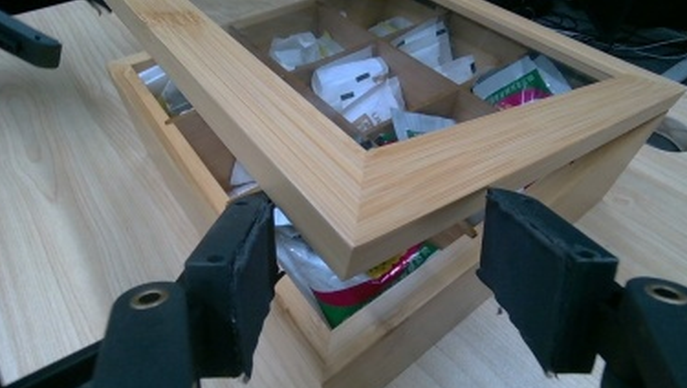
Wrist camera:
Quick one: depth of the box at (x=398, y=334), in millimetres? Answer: About 141 millimetres
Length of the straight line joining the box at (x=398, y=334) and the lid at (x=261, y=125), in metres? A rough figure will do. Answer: About 0.09 metres
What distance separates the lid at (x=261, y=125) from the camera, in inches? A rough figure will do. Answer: About 4 inches
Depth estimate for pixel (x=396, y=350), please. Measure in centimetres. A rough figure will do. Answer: About 16 centimetres
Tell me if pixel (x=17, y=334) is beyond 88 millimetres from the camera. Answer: Yes
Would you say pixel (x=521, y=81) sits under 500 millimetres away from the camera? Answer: Yes
